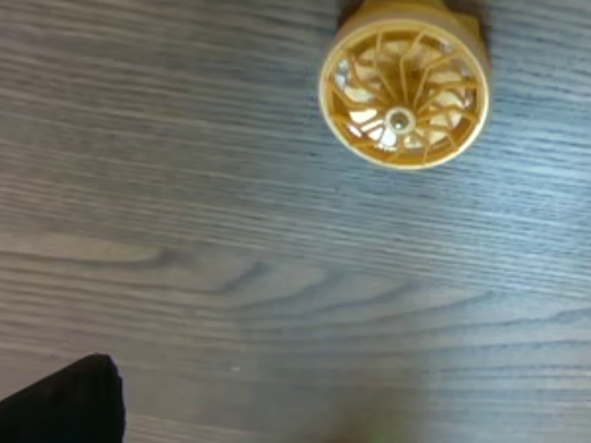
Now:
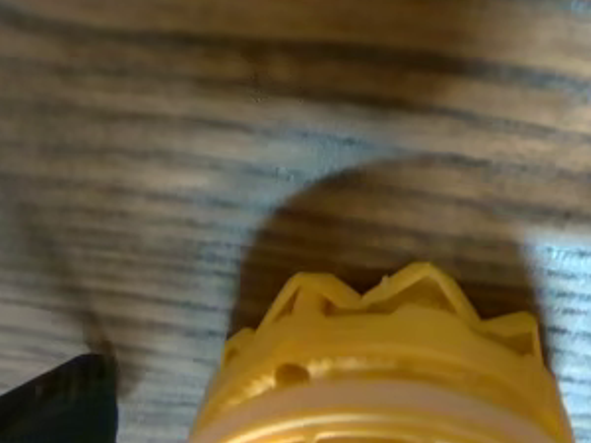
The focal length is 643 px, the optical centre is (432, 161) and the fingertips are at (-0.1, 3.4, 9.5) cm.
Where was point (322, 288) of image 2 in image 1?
out of view
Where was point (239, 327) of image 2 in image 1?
[345, 17]
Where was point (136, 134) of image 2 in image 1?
out of view
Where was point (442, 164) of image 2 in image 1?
out of view
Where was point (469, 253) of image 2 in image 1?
out of view
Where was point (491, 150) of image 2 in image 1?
out of view
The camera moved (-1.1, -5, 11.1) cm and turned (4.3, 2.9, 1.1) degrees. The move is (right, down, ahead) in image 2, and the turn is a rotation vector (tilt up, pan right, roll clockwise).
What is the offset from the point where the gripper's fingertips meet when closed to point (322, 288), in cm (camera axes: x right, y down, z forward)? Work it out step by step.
In image 1: out of view, so can't triangulate
Estimated depth ≈ 8.4 cm
Right of the camera = (x − centre x) × depth ÷ focal length = (322 − 432) × 8.4 ÷ 643 = -1.4 cm
Down from the camera = (y − centre y) × depth ÷ focal length = (288 − 161) × 8.4 ÷ 643 = 1.7 cm
From the fingertips = (right, down, depth) − fingertips = (-1.4, 1.7, 8.4) − (-0.1, 3.4, 9.5) = (-1.3, -1.7, -1.1) cm
If I closed now, would that point be between the fingertips? no
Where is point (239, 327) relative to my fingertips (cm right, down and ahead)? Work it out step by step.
In image 1: (345, 17)
Lens distortion: small
With the camera's turn undone = (345, 17) rotated by (-4.3, -2.9, -1.1) degrees = (311, 68)
Shift in y = 68 − 327 = -259 px
Pixels from centre = 68 − 161 = -93 px
Depth = (focal length × move down − pixels from centre × move ahead) ÷ shift = (643 × (-5) − (-93) × 11.1) ÷ (-259) = (-3215 − (-1032.3)) ÷ (-259) = -2182.7 ÷ (-259) = 8.4 cm
Right of the camera = (x − centre x) × depth ÷ focal length = (239 − 432) × 8.4 ÷ 643 = -2.5 cm
Down from the camera = (y − centre y) × depth ÷ focal length = (327 − 161) × 8.4 ÷ 643 = 2.2 cm
From the fingertips = (right, down, depth) − fingertips = (-2.5, 2.2, 8.4) − (-0.1, 3.4, 9.5) = (-2.4, -1.2, -1.1) cm
If I closed now, would that point be between the fingertips? maybe
